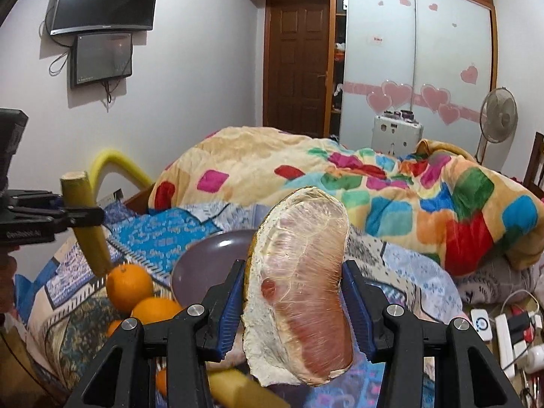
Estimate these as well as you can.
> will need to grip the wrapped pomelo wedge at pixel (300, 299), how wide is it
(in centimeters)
4.4 cm
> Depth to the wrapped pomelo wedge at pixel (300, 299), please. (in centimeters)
9.5 cm
